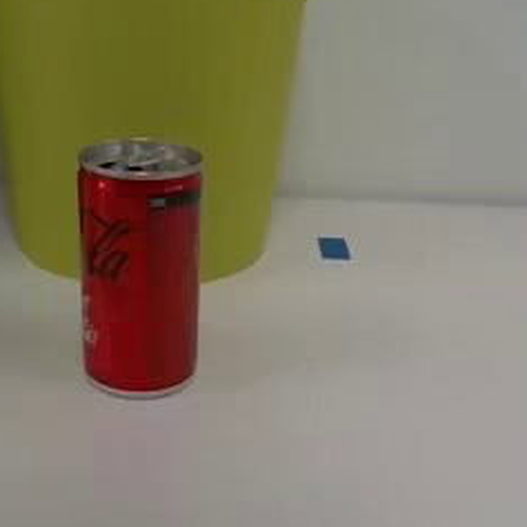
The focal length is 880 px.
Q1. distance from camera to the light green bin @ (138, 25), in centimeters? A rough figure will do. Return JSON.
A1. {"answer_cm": 42}

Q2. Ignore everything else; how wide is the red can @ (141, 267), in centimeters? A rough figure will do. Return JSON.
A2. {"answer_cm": 5}

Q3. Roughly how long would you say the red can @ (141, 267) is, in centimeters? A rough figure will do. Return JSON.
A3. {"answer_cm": 11}

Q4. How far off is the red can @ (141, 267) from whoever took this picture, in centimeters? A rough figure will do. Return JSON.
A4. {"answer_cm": 36}

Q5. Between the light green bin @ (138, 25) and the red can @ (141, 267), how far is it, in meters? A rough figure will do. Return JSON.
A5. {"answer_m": 0.14}

